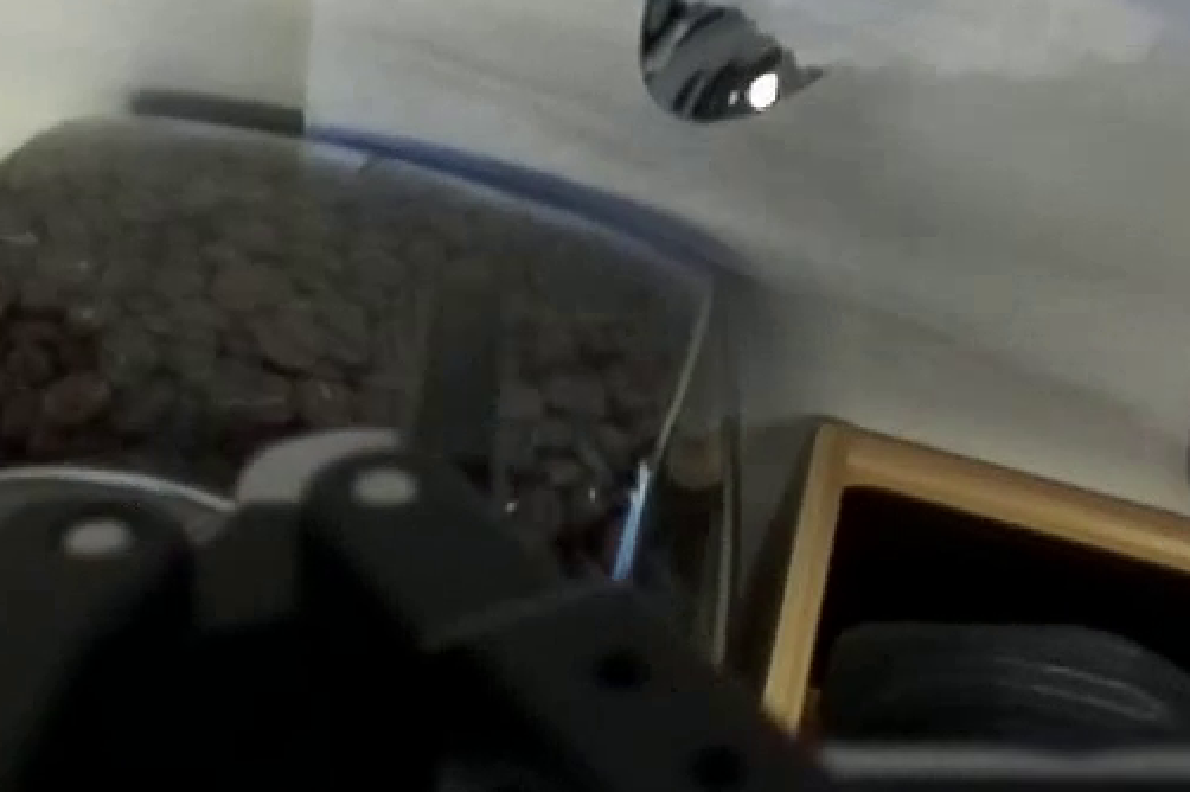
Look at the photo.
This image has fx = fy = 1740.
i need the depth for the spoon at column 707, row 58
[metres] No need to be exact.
0.28 metres
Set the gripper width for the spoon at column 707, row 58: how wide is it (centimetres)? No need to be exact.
2 centimetres
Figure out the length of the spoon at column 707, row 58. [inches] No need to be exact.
1 inch
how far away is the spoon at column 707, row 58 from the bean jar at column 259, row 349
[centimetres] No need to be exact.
9 centimetres
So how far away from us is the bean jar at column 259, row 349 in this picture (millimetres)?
274 millimetres
